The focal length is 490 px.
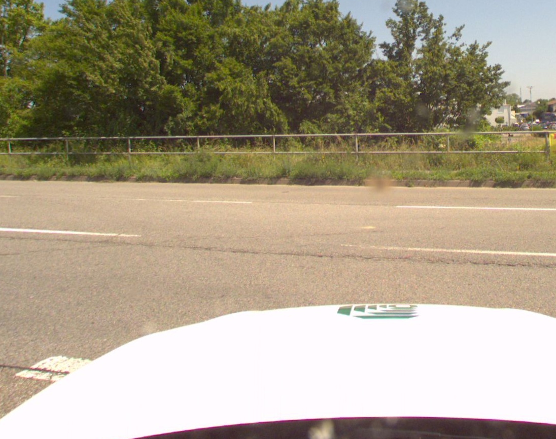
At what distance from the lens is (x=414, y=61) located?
1778cm

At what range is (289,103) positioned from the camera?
1985 centimetres

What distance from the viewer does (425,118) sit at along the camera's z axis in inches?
665

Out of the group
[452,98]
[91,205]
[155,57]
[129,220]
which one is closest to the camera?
[129,220]

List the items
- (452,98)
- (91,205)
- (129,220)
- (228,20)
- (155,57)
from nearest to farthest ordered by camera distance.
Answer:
(129,220) < (91,205) < (452,98) < (155,57) < (228,20)

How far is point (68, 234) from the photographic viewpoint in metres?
7.86

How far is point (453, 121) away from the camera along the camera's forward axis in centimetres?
1822

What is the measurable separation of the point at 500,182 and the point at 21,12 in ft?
83.2

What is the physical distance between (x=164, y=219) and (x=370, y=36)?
47.9ft

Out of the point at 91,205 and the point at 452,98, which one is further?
the point at 452,98

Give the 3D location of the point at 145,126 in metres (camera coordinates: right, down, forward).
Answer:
(-5.94, -4.35, 24.08)

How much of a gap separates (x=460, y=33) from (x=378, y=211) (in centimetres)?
1338

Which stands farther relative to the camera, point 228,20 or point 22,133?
point 22,133

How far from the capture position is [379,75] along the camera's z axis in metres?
17.8

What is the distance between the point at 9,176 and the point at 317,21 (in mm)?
12196

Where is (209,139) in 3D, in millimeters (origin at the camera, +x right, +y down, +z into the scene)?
(-2624, -3221, 20615)

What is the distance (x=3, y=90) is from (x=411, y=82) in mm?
17684

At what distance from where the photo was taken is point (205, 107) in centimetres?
2034

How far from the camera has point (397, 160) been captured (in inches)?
611

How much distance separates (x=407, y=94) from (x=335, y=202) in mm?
9152

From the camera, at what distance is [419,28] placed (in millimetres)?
17545

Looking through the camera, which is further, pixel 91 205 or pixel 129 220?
pixel 91 205

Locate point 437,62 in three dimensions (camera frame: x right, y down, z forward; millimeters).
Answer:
(6093, -5813, 17478)
